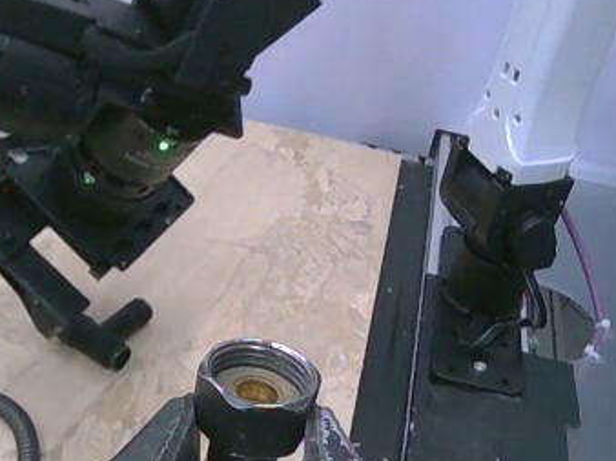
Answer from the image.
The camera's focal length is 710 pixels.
1. How much more remote from the camera is pixel (55, 297) than pixel (307, 429)? (Unit: centimetres)
29.2 centimeters
2. distance from camera to pixel (472, 385)? (Unit: centimetres)
52.7 centimeters
3. How far away does pixel (558, 241) sit from the point where this was shot? (Unit: centimetres)
69.8 centimeters
4. What's the depth to pixel (190, 341)? (Unit: centimetres)
53.3 centimeters
5. Depth of pixel (290, 39) from the viewer? (Unit: centimetres)
81.6 centimeters
